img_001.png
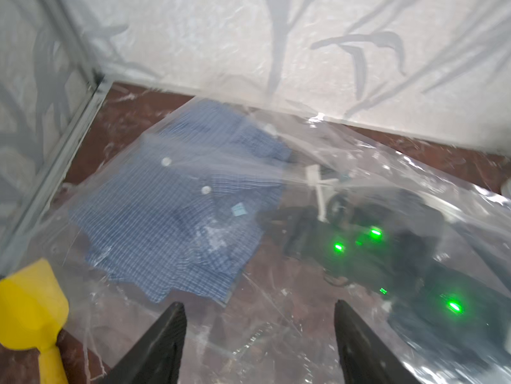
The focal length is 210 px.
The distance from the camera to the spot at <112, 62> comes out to 18 inches.
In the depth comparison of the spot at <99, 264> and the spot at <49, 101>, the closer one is the spot at <99, 264>.
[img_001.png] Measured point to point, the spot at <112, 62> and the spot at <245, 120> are 12 inches apart.
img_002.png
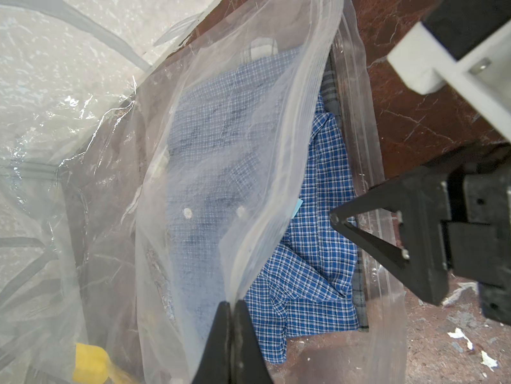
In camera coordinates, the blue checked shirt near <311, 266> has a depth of 9 inches.
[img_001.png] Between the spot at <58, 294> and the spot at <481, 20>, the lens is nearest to the spot at <58, 294>.
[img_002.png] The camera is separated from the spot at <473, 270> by 4 inches.
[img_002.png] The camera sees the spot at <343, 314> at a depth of 8 inches.
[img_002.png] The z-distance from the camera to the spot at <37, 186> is 19 inches.
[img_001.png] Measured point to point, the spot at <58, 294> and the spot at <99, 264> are 2 inches apart.
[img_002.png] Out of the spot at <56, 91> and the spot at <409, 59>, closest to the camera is the spot at <409, 59>.
